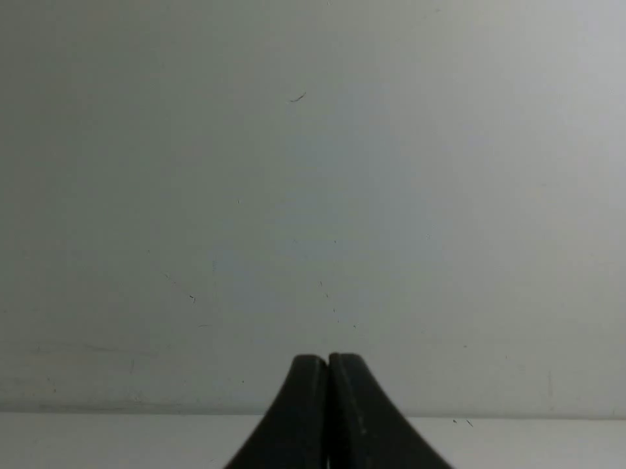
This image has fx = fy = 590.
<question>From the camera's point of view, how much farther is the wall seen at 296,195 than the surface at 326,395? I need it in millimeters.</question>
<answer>The depth offset of the wall seen at 296,195 relative to the surface at 326,395 is 688 mm.</answer>
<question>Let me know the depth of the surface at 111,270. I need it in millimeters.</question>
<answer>The surface at 111,270 is at a depth of 853 mm.</answer>
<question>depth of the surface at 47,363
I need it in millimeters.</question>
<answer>The camera sees the surface at 47,363 at a depth of 907 mm.</answer>
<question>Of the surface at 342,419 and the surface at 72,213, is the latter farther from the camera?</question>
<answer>Yes.</answer>
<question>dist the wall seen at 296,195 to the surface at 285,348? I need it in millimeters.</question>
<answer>Going straight from the wall seen at 296,195 to the surface at 285,348 covers 224 mm.</answer>
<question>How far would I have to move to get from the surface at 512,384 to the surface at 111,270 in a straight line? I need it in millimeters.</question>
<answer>distance from the surface at 512,384 to the surface at 111,270 is roughly 579 mm</answer>
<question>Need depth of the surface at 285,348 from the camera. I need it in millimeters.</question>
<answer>The camera is separated from the surface at 285,348 by 840 mm.</answer>
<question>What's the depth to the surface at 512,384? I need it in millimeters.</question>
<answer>In this image, the depth of the surface at 512,384 is roughly 786 mm.</answer>
